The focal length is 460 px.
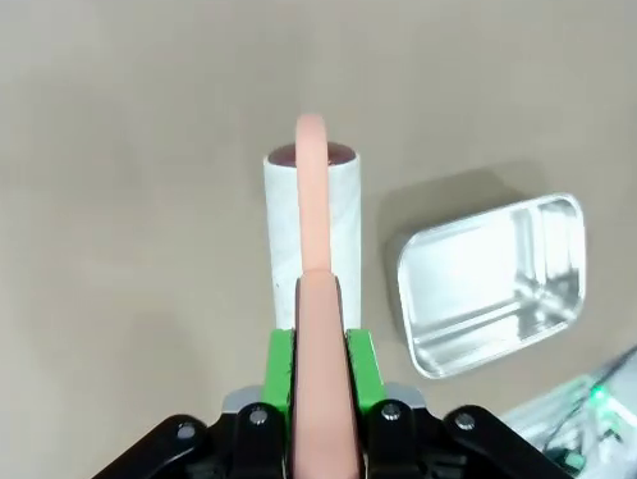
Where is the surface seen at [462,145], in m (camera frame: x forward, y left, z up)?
(0.396, -0.129, 0.084)

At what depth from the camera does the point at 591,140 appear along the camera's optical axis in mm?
429

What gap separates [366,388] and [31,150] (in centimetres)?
33.4

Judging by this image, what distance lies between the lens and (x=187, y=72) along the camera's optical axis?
1.102 ft

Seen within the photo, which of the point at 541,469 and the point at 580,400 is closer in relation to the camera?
the point at 541,469

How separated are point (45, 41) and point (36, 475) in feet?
1.33

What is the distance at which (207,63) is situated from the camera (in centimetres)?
33.8

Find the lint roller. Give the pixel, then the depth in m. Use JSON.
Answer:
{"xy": [311, 220], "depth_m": 0.160}

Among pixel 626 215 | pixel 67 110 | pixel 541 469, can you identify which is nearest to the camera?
pixel 541 469

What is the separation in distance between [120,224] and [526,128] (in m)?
0.37

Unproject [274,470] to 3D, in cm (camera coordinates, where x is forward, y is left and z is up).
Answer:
(9.0, 0.9, -4.9)

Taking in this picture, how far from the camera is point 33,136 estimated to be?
31.7cm

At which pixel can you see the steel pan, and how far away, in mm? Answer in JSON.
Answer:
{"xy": [495, 282], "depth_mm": 429}

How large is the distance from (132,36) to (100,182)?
0.12 m

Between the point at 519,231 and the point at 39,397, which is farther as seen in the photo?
the point at 519,231

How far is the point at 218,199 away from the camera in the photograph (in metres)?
0.36

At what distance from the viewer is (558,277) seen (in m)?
0.41

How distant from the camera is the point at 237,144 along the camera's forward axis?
355 mm

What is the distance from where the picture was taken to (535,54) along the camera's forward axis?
39.6 centimetres
